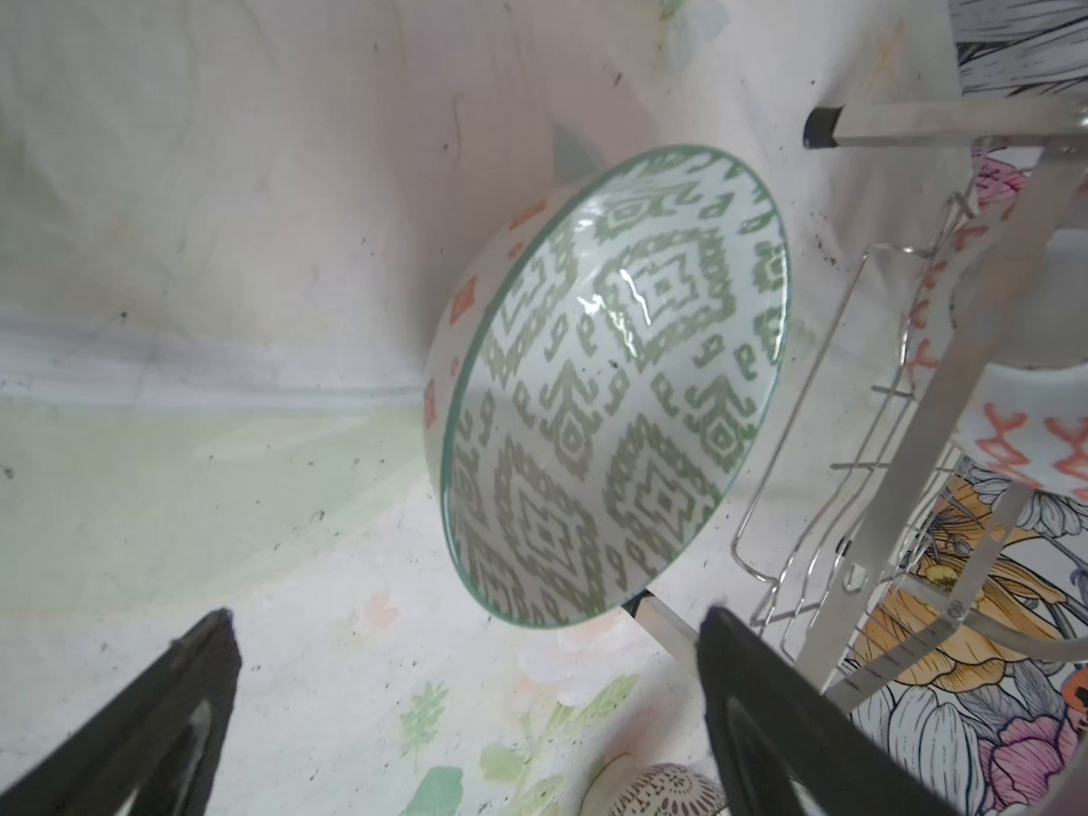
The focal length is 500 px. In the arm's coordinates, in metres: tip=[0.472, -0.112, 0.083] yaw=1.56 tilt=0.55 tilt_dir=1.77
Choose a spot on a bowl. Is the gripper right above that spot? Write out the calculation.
Bowl: pixel (608, 346)
Where the gripper would land: (345, 465)
Gap right in the image ≈ 0.094 m
Gap up in the image ≈ 0.023 m
Image right, in the arm's axes = (cos(yaw), sin(yaw)) = (cos(1.56), sin(1.56)) = (0.011, 1.000)
Image up, in the arm's axes = (-sin(yaw), cos(yaw)) = (-1.000, 0.011)
Move = gap right × image right + gap up × image up = 0.094 × (0.011, 1.000) + 0.023 × (-1.000, 0.011) = (-0.022, 0.094) m
Goal = tip + move = (0.472, -0.112) + (-0.022, 0.094) = (0.450, -0.018) m
Distance to move = √((-0.022)² + 0.094²) = 0.097 m
Lined up (within 0.02 m)? 0.097 ≥ 0.02, so no
